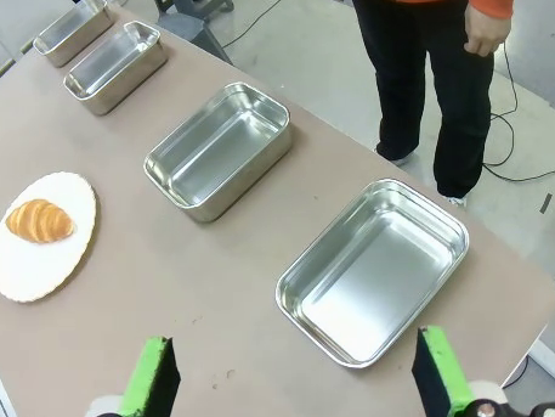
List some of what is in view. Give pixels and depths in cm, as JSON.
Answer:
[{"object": "pan", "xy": [372, 270], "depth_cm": 47.4}, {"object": "croissant", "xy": [39, 220], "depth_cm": 58.8}]

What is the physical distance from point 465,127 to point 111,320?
97.7cm

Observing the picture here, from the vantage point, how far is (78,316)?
0.54 m

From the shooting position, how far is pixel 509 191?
4.575 ft

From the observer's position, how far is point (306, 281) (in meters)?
0.47

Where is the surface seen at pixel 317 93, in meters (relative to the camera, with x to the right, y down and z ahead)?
(0.178, -0.512, 1.892)

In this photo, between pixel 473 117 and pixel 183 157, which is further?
pixel 473 117

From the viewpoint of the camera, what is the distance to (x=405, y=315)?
44.0 centimetres

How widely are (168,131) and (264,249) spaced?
0.27m

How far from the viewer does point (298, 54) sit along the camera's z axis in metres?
2.05

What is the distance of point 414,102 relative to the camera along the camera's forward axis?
129.0cm

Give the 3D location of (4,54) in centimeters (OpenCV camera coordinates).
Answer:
(-199.4, -114.9, 263.3)

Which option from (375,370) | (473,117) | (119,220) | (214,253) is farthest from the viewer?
(473,117)

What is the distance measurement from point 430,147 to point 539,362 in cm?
87.6

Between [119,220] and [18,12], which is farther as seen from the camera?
[18,12]

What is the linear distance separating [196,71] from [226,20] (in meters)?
1.86

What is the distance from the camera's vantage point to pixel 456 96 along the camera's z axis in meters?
0.99

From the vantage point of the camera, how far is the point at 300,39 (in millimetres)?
2103
